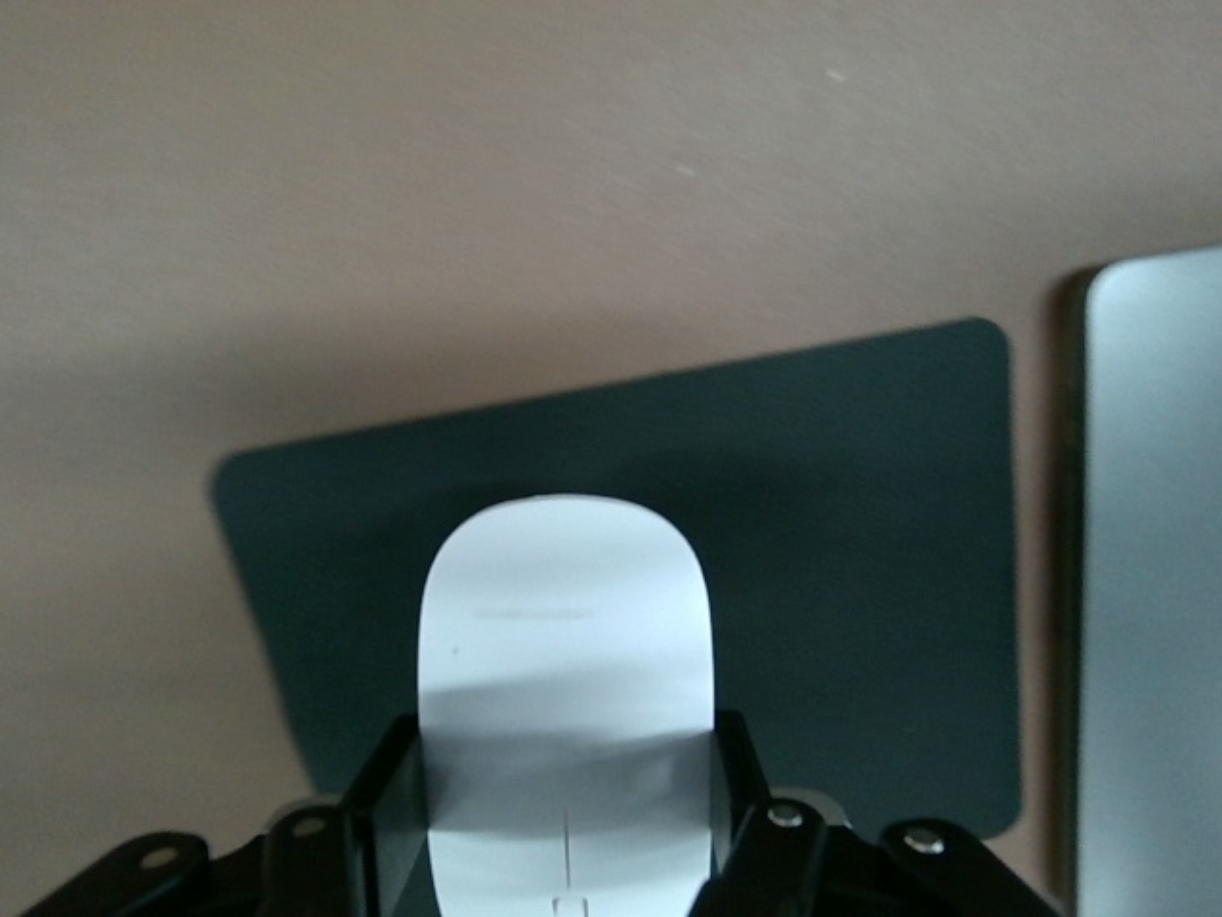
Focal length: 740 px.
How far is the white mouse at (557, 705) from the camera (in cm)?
14.6
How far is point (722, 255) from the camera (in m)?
0.178
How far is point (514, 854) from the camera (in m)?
0.150
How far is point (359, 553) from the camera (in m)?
0.193
